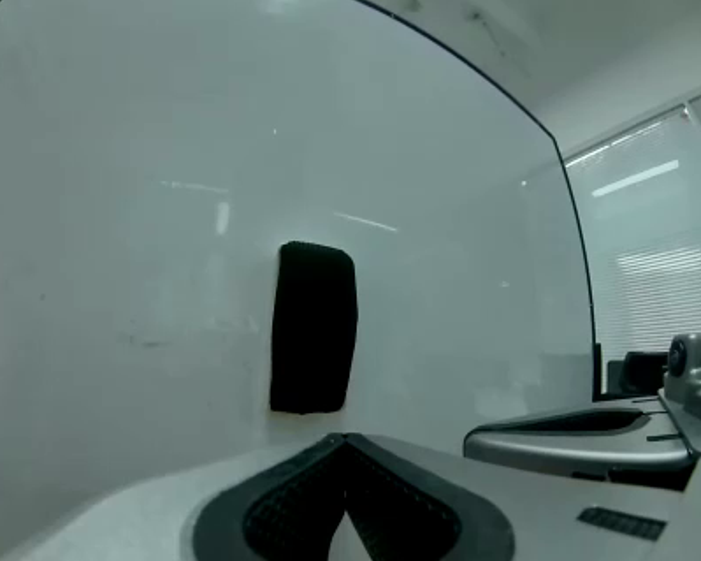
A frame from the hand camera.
Question: If I'm looking through this camera, how far away is the eraser in centimeters? A rough figure will do. Reply in plain English. (Use "absent" if it's out of view.)
Answer: From where the picture was taken, the eraser is about 18cm away.

Question: The point at (529, 206) is how far from the camera in centimeters? A rough figure will do. Reply in plain English.
Answer: The distance from the camera to the point at (529, 206) is 40cm.

Question: What's the distance from my viewpoint to the point at (561, 350) in centimeters? A rough figure will do. Reply in plain English.
Answer: The point at (561, 350) has a depth from the camera of 37cm.

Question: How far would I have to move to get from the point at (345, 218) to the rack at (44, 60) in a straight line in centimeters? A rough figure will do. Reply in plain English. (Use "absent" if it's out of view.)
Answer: absent

